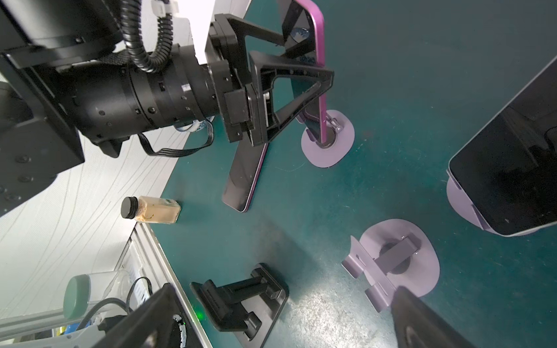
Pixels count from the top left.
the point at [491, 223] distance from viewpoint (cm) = 18.5
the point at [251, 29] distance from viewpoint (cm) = 18.8
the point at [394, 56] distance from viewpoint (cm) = 32.0
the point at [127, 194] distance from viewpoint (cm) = 58.0
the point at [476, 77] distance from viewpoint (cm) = 26.0
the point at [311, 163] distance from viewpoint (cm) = 35.8
